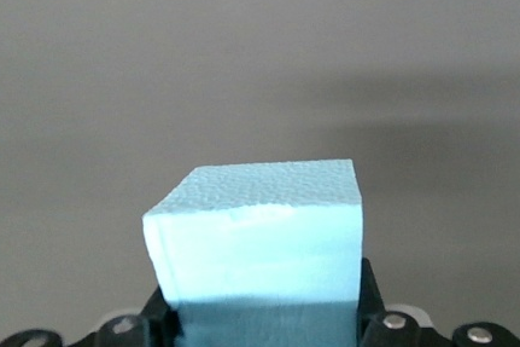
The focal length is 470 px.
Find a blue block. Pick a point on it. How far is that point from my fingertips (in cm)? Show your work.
Where the fingertips would meet: pixel (272, 302), depth ≈ 16.4 cm
Blue block: pixel (253, 243), depth ≈ 12.8 cm
Forward = object depth - fingertip depth = 12.8 - 16.4 = -3.6 cm
Right of the fingertips ≈ -0.3 cm
Down from the fingertips ≈ -3.0 cm
Total distance = sqrt(forward^2 + right^2 + down^2) = sqrt((-3.6)^2 + (-0.3)^2 + (-3.0)^2) = 4.7 cm
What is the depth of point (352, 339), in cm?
13.2
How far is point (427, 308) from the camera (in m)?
0.51
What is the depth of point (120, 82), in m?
0.45
